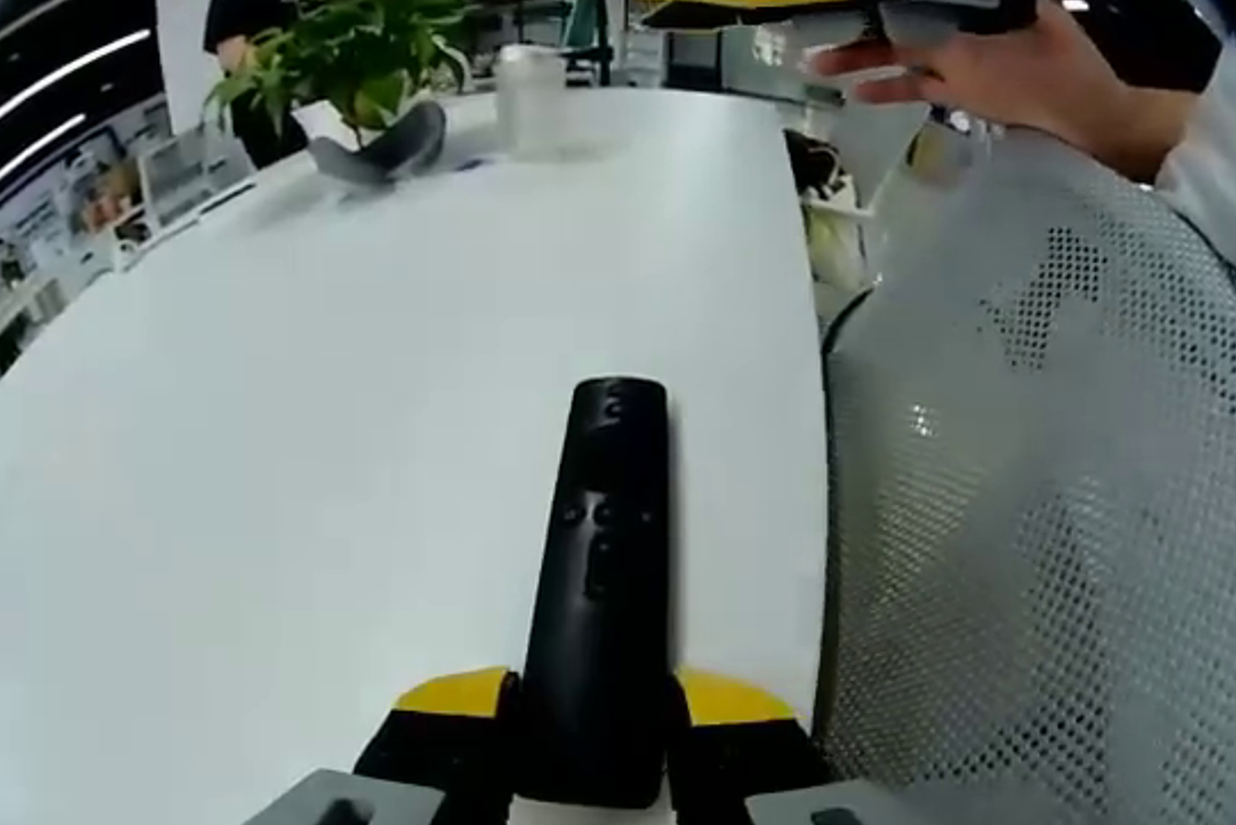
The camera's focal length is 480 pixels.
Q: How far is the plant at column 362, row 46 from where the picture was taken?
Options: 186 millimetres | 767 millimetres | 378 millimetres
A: 378 millimetres
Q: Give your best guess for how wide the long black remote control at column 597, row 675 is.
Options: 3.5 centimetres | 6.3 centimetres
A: 3.5 centimetres
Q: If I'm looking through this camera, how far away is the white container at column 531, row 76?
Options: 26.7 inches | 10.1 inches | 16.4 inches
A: 16.4 inches
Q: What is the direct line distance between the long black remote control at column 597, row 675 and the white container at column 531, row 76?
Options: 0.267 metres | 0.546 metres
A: 0.546 metres
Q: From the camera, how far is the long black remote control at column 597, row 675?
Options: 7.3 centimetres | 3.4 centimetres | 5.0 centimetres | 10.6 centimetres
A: 10.6 centimetres
